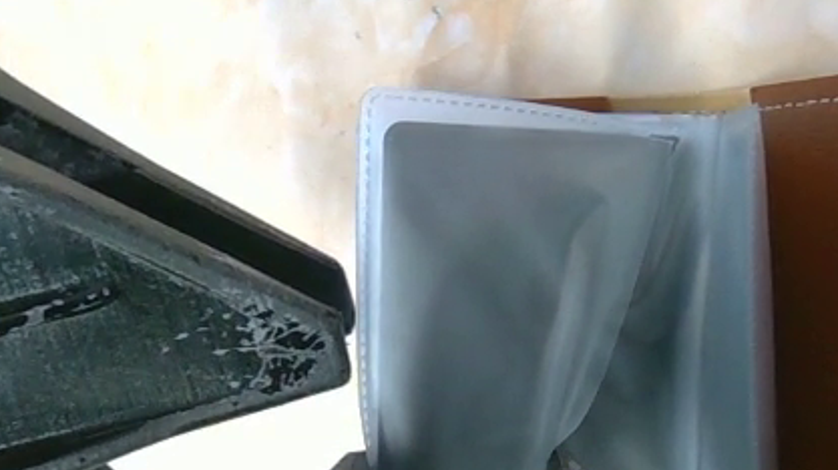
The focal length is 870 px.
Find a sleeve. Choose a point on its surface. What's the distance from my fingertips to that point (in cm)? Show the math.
Where the fingertips would meet: at (461, 469), depth ≈ 14.9 cm
Sleeve: at (497, 364), depth ≈ 13.7 cm
Forward = object depth - fingertip depth = 13.7 - 14.9 = -1.2 cm
Right of the fingertips ≈ 0.6 cm
Down from the fingertips ≈ -1.8 cm
Distance = √(forward² + right² + down²) = √((-1.2)² + 0.6² + (-1.8)²) = 2.2 cm
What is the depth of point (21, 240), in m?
0.113
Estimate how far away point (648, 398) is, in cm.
14.5
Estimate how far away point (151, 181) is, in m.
0.142
